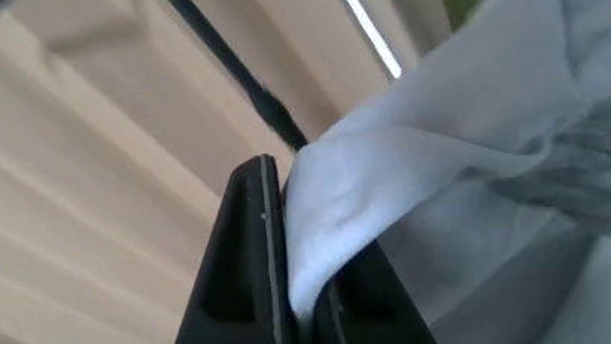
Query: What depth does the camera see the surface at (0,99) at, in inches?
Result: 26.8 in
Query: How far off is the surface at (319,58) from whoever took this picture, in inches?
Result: 30.4 in
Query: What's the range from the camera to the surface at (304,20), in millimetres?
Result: 713 mm
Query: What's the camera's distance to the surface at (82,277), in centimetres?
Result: 104.9 cm
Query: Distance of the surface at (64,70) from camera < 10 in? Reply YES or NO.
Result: NO
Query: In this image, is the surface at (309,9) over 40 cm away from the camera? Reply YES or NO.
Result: YES
